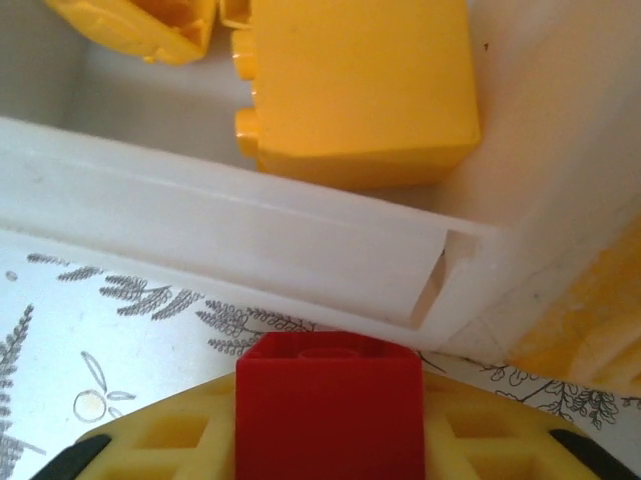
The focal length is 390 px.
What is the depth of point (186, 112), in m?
0.10
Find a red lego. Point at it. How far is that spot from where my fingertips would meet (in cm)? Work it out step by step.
Where the fingertips would meet: pixel (328, 388), depth ≈ 9.3 cm
Red lego: pixel (331, 400), depth ≈ 6.4 cm
Ahead = object depth − fingertip depth = 6.4 − 9.3 = -2.9 cm
Right of the fingertips ≈ 0.0 cm
Down from the fingertips ≈ -0.9 cm
Distance = √(ahead² + right² + down²) = √((-2.9)² + 0.0² + (-0.9)²) = 3.0 cm
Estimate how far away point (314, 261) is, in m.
0.06
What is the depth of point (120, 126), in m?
0.10
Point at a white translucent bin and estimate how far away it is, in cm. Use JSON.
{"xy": [125, 175], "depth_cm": 5.8}
